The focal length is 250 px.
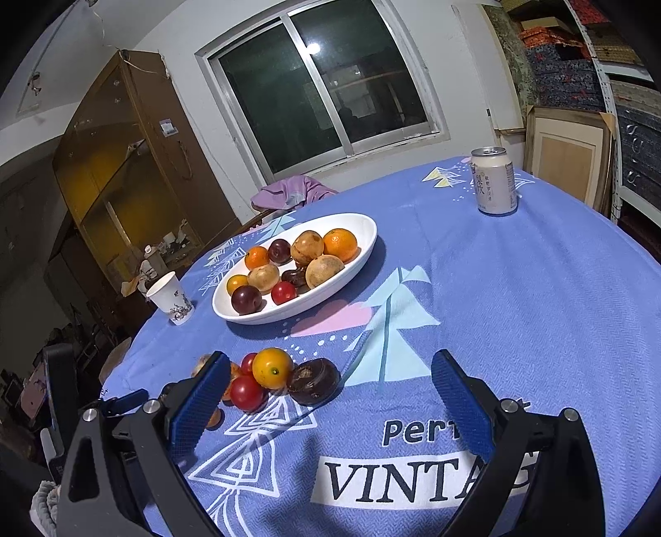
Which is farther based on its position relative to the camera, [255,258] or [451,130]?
[451,130]

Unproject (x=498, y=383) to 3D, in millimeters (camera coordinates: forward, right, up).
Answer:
(137, 114, -69)

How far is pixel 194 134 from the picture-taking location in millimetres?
1227

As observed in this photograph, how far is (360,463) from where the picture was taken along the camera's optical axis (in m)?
0.135

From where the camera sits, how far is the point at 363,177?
1.365 m

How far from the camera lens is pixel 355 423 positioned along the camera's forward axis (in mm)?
161

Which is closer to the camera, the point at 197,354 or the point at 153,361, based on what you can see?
the point at 197,354

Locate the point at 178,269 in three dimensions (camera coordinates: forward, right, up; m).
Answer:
(1.132, -0.787, 0.062)

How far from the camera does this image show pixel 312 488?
0.418 feet

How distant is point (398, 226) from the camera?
15.06 inches

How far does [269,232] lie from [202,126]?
121.0 cm

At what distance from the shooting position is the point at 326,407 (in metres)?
0.182

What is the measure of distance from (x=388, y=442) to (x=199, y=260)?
0.752 metres

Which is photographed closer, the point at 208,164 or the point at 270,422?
the point at 270,422

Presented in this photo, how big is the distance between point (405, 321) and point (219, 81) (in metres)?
1.790

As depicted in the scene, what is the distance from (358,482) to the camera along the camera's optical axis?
0.403 feet

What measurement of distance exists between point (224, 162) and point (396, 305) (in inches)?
60.72
